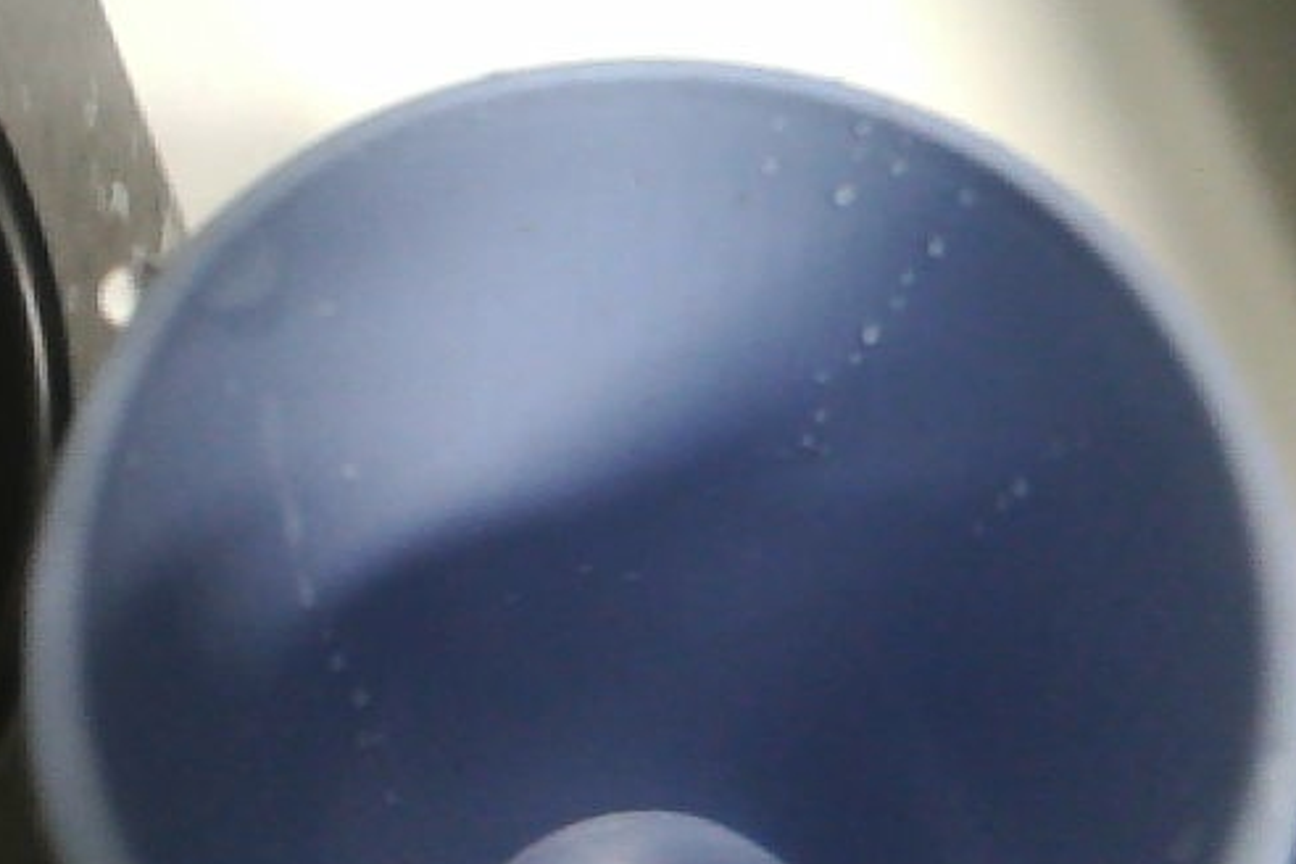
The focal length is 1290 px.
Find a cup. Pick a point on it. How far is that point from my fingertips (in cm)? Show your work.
Where the fingertips would meet: at (680, 683), depth ~ 11.7 cm
Cup: at (673, 546), depth ~ 15.1 cm
Forward = object depth - fingertip depth = 15.1 - 11.7 = 3.4 cm
Right of the fingertips ~ 0.0 cm
Down from the fingertips ~ -0.7 cm
Straight-line distance = sqrt(forward**2 + right**2 + down**2) = sqrt(3.4**2 + 0.0**2 + (-0.7)**2) = 3.5 cm
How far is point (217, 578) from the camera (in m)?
0.105
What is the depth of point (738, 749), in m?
0.167
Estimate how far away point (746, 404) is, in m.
0.144
